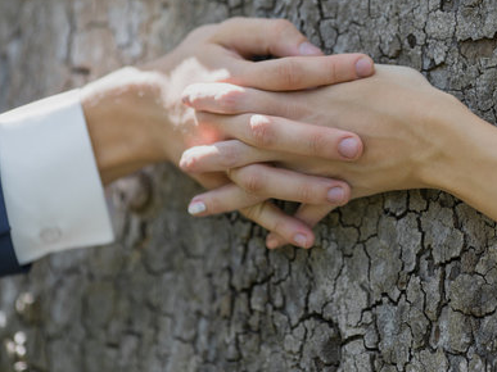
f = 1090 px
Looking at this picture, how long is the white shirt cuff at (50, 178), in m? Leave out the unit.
0.085
